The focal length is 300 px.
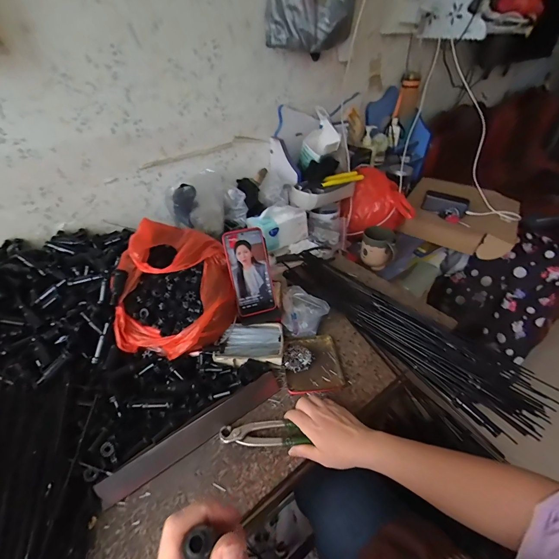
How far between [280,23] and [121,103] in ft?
1.34

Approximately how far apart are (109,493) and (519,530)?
48.7 centimetres

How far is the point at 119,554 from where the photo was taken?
1.203 ft

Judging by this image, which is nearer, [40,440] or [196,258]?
[40,440]

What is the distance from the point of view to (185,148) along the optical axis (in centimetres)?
77.5

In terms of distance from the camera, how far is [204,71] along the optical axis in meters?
0.71

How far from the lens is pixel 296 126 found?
38.21 inches

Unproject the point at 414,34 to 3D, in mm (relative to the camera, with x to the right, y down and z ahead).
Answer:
(475, -860, 1064)

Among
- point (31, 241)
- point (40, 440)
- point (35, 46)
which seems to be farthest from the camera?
point (31, 241)

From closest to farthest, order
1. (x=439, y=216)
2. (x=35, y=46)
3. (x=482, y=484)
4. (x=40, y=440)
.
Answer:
(x=482, y=484) < (x=40, y=440) < (x=35, y=46) < (x=439, y=216)

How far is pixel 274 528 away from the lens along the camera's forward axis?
1009 millimetres

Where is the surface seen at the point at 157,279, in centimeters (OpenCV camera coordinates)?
(-23.1, 0.0, 57.0)

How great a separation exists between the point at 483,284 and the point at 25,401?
1.42 m

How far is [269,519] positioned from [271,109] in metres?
1.31

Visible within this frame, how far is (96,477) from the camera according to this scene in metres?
0.40

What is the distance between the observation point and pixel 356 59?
100.1 centimetres

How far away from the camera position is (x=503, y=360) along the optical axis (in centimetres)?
124.6

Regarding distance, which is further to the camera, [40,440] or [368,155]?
[368,155]

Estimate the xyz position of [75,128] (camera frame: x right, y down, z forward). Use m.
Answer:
(-0.414, -0.307, 0.614)

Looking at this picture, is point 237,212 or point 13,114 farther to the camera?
point 237,212

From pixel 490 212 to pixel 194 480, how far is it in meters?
1.11

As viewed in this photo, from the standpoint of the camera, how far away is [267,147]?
0.94m

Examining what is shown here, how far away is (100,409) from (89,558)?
0.569 ft
